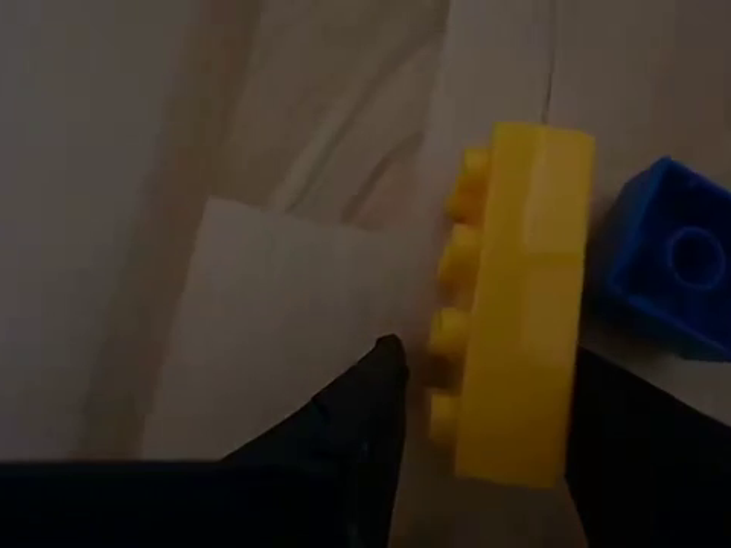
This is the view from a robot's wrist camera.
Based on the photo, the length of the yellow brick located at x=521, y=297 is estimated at 64 mm.
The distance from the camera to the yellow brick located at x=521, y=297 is 88 mm.
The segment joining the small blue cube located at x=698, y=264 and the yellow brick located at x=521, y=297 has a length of 44 mm.
